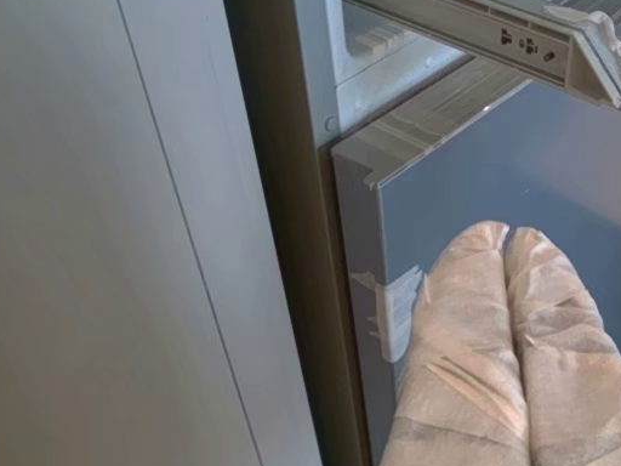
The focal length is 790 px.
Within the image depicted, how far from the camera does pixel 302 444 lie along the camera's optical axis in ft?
2.400

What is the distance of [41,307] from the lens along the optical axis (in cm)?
47.9

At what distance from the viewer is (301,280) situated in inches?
25.56

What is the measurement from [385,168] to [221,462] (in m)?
0.298

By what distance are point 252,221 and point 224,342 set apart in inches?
4.02

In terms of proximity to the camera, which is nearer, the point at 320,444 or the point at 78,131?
the point at 78,131

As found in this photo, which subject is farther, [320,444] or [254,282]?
[320,444]

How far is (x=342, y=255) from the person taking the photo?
23.91 inches

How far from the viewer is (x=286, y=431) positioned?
2.296 ft

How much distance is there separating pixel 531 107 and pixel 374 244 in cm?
17.7

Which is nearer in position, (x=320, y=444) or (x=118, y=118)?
(x=118, y=118)

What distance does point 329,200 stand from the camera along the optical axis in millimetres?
576

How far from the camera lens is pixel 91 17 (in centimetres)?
42.5

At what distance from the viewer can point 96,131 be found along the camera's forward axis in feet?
1.498

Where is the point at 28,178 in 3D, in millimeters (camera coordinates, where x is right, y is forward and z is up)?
(-144, 440, 27)

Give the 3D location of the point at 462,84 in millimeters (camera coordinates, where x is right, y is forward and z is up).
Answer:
(116, 594, 111)

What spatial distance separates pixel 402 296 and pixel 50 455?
26.6 centimetres

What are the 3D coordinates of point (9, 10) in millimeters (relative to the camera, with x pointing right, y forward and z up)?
(-137, 400, 102)

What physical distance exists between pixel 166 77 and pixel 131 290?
14.2 centimetres

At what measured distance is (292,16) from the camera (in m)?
0.495

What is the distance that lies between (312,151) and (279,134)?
0.026 m
